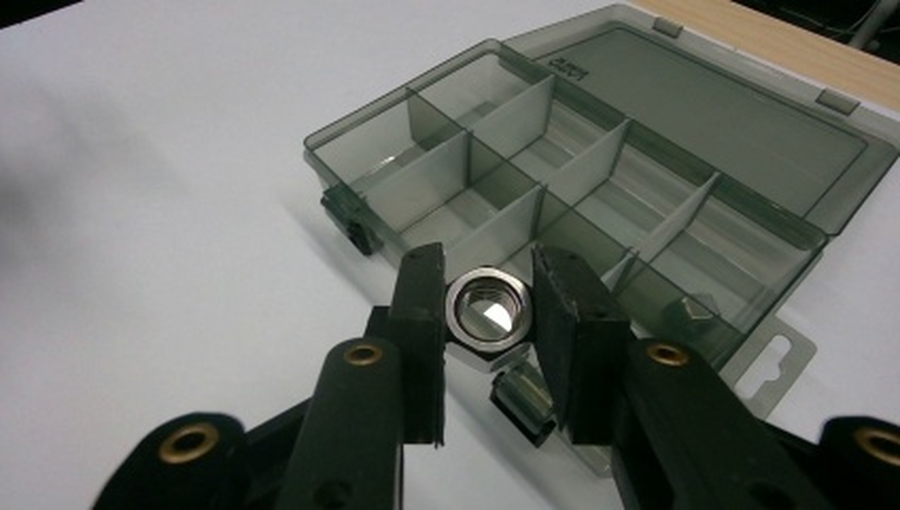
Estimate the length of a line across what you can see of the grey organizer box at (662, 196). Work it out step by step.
Actual size ≈ 20.3 cm
Endpoints: (401, 89), (815, 259)
Apparent size = √((815 - 401)² + (259 - 89)²) = 448 px
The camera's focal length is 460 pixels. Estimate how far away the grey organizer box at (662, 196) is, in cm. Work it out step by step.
Depth = focal length · actual size / apparent size = 460 · 20.3 / 448 = 20.8 cm
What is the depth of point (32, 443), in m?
0.19
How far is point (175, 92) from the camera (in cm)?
31.4
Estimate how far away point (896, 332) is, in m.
0.20
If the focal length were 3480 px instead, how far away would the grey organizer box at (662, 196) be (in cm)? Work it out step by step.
Depth = focal length · actual size / apparent size = 3480 · 20.3 / 448 = 157.7 cm
